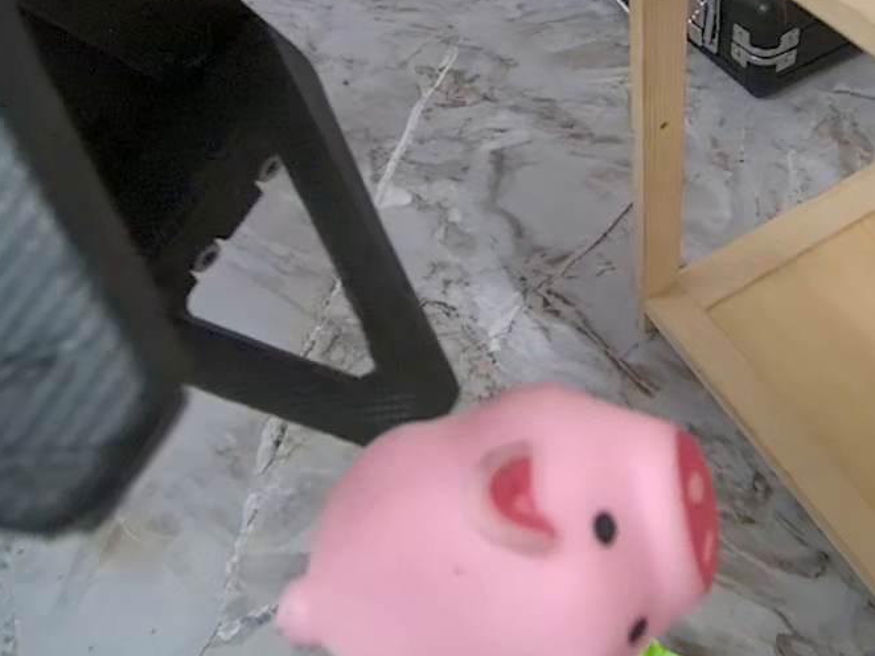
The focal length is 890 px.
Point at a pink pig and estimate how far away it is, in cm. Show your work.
Position in the image: (520, 528)
Opposite edges: (331, 495), (685, 613)
Size in the image = √((685 − 331)² + (613 − 495)²) = 373 px
Actual size ≈ 4.1 cm
Depth = focal length × actual size ÷ size in the image = 890 × 4.1 ÷ 373 = 9.8 cm
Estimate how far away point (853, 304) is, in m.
0.395
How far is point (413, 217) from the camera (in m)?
0.484
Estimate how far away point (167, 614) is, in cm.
34.8
